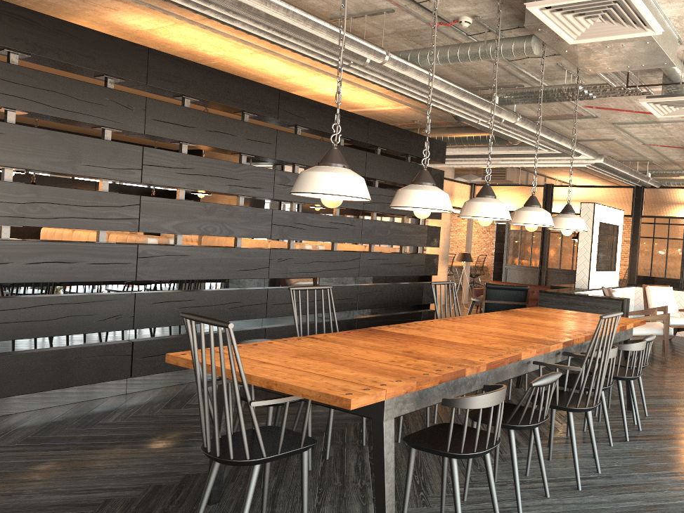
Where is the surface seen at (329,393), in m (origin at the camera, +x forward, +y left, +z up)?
(2.31, 0.04, -0.52)

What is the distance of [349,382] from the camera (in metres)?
2.48

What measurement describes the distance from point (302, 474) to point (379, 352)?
2.29 feet

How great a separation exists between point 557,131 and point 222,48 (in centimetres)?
443

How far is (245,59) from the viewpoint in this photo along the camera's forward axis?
6572 mm

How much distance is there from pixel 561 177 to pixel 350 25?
9.63 m

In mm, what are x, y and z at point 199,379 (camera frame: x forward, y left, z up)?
(2670, 548, -500)

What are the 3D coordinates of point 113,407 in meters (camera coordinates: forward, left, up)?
(5.03, 1.60, -1.12)

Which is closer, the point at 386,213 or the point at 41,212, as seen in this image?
the point at 41,212

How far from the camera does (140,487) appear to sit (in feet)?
11.5

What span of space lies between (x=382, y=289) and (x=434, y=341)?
3.84m

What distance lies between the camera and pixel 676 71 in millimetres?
4191

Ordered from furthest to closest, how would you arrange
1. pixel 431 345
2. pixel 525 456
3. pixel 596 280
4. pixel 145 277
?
pixel 596 280 > pixel 145 277 > pixel 525 456 > pixel 431 345

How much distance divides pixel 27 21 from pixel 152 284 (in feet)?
6.61

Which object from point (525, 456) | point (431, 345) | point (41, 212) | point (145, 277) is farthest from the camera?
point (145, 277)

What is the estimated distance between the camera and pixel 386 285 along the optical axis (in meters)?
7.38

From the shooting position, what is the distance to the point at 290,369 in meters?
2.73

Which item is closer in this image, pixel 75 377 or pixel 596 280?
pixel 75 377

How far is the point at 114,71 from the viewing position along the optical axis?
5.12 metres

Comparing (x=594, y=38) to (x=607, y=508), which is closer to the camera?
(x=607, y=508)

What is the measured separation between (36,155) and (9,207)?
0.39 metres

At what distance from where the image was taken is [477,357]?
3024 mm

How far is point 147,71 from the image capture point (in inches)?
208
